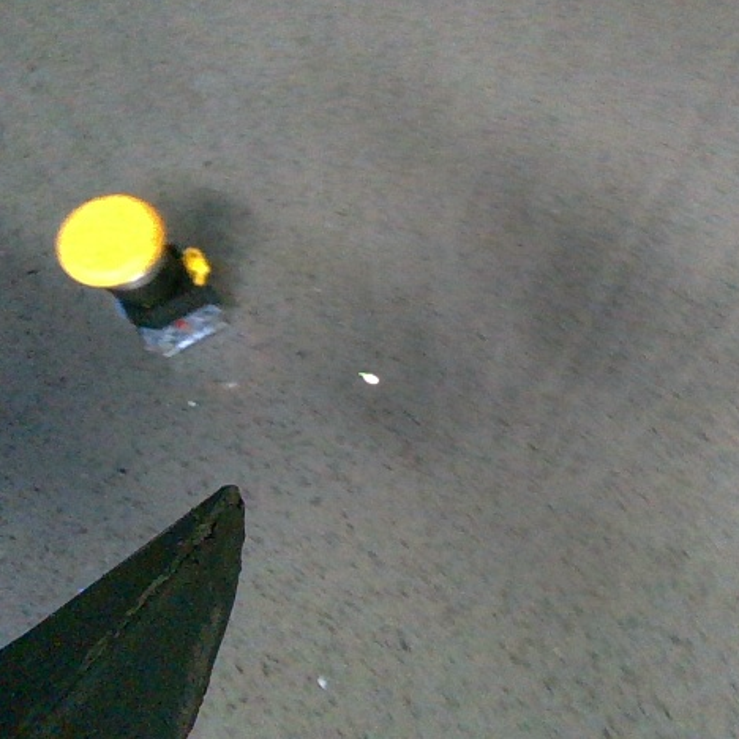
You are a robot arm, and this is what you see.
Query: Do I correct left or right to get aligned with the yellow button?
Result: left
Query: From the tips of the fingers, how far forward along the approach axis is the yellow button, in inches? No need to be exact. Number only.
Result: 5
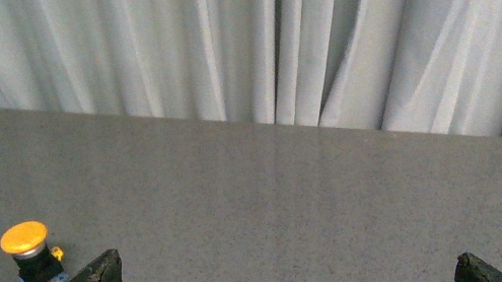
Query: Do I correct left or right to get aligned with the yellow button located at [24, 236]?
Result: left
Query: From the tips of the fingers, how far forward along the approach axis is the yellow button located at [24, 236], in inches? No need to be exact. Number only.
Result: 8
